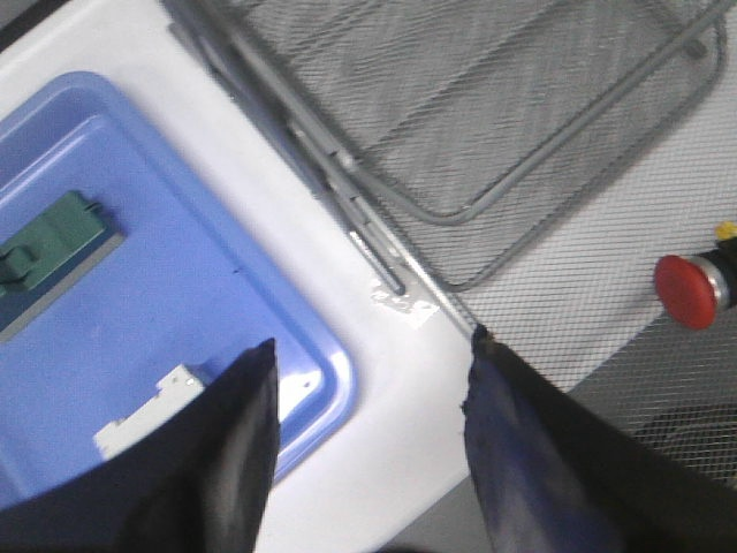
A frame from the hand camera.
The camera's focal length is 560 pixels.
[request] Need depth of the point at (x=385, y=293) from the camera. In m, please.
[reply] 0.407 m
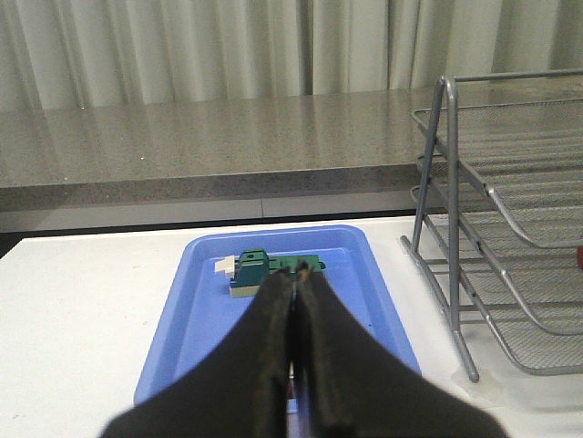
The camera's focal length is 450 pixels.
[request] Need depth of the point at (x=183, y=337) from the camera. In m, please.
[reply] 0.510 m
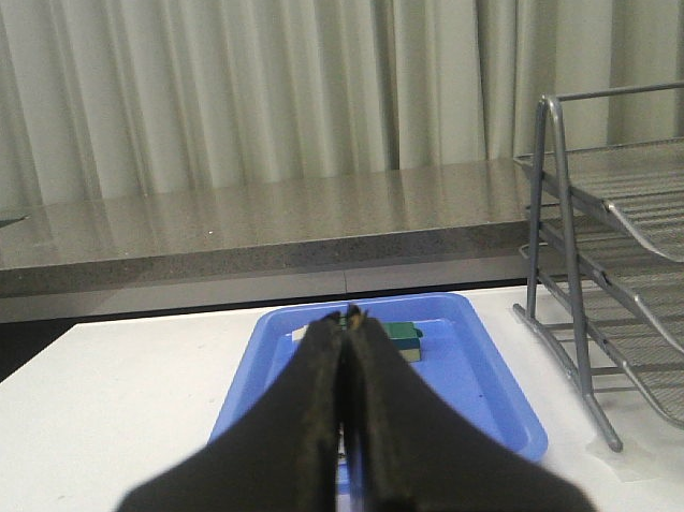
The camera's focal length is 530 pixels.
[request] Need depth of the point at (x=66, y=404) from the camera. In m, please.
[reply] 0.587 m
